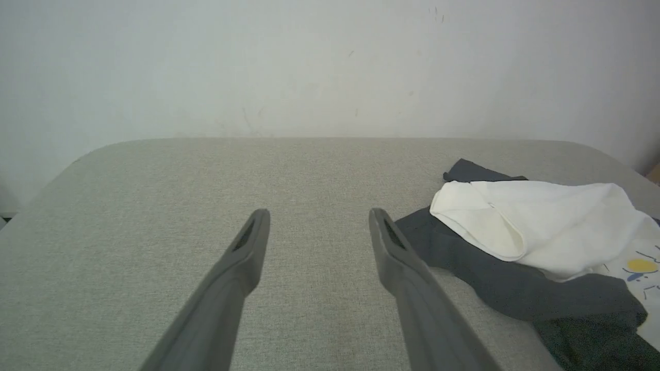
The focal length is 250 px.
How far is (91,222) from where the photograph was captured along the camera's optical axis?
0.30 m

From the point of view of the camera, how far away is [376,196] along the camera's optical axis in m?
0.34

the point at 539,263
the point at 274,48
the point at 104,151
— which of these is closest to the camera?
the point at 539,263

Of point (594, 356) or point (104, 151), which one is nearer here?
point (594, 356)

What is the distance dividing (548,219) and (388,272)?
28.0 centimetres

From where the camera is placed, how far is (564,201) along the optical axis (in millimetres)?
274

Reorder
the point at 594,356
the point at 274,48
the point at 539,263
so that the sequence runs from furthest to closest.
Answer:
the point at 274,48 > the point at 539,263 > the point at 594,356

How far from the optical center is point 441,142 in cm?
48.0

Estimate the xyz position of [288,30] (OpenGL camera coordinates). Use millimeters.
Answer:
(-77, 297, -497)

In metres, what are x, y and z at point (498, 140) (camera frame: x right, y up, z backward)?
(0.347, 0.082, -0.509)

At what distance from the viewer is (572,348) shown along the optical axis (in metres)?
0.19

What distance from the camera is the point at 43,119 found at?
0.56 meters

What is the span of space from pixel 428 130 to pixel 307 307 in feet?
1.92

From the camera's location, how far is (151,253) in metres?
0.26

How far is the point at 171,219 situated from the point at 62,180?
0.24 meters

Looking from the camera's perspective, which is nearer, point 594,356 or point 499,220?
point 594,356

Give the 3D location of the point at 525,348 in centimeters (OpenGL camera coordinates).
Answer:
(17.2, -14.6, -21.2)

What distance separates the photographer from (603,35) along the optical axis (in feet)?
1.77

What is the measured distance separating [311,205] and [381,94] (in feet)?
1.29

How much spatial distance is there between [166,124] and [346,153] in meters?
0.46

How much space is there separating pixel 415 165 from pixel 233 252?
14.65 inches

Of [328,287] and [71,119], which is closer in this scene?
[328,287]

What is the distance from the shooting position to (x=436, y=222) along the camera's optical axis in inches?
10.57
